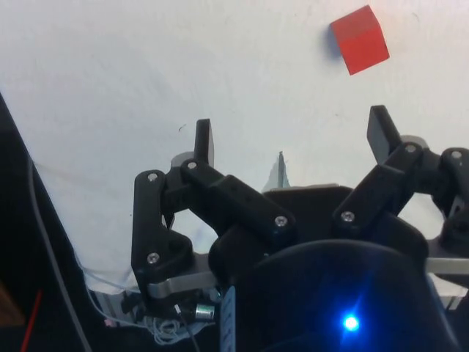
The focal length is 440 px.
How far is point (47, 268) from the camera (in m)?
1.169
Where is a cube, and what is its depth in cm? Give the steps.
Pixel: (360, 39)
Endpoints: (349, 14), (372, 66)
Span in the image = √((372 - 349)² + (66 - 14)²) = 57 px
Actual span ≈ 6.8 cm
Distance from the camera = focal length × actual span / span in the image = 440 × 6.8 / 57 = 52.5 cm
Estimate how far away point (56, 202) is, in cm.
75.1
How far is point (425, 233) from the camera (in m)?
0.834
